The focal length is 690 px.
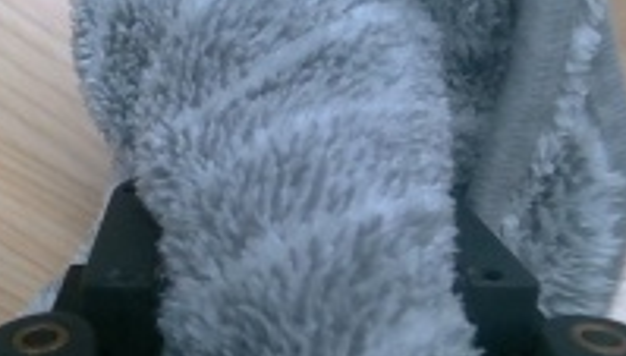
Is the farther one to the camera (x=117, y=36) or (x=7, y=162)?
(x=7, y=162)

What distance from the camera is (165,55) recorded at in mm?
86

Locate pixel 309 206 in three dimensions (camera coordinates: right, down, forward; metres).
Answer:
(-0.001, 0.003, 0.076)

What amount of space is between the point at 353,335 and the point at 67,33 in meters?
0.11

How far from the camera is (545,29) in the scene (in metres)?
0.09

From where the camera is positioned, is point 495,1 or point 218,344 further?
point 495,1

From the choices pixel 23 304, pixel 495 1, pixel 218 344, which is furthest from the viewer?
pixel 23 304

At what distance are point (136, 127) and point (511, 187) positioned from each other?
0.05 meters

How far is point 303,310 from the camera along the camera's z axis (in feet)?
0.24

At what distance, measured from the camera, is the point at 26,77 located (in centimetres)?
14.5

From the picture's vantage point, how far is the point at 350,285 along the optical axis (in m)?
0.07

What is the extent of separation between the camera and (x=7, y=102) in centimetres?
14.4

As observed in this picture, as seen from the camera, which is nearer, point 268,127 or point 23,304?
point 268,127

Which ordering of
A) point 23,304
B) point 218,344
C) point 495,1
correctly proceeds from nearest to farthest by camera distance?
1. point 218,344
2. point 495,1
3. point 23,304

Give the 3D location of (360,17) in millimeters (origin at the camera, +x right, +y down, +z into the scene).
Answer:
(5, -19, 84)

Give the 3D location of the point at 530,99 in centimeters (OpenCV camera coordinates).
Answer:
(2.9, -1.1, 9.7)

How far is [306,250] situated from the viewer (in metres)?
0.07

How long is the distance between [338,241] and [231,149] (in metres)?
0.02

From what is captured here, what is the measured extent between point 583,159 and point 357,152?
0.05 metres

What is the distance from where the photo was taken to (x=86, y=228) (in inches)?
5.45

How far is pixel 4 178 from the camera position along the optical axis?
0.458ft

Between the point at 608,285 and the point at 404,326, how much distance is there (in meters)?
0.06
